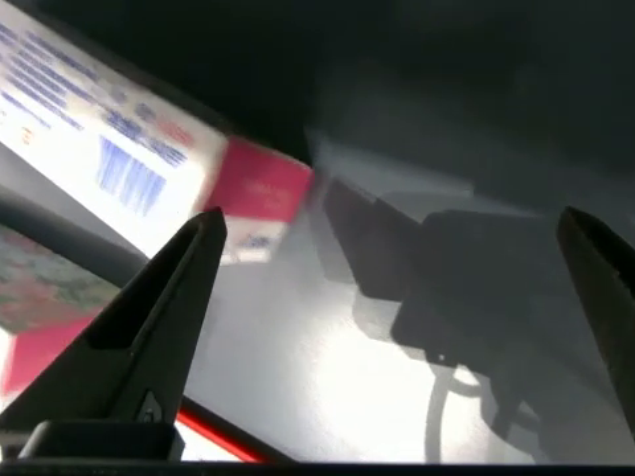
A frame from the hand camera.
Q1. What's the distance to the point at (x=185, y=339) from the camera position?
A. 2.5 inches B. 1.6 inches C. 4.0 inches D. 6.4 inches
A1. C

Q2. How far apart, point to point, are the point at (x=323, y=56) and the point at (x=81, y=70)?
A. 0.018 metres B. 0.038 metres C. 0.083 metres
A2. C

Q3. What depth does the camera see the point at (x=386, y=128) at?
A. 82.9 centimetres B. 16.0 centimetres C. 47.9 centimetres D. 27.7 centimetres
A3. B

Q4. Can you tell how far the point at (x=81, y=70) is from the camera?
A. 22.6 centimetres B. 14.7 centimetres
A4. B

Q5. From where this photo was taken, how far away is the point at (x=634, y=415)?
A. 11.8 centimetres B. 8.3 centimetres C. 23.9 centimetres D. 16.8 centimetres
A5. B

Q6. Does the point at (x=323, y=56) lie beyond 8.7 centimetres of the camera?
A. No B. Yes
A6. B

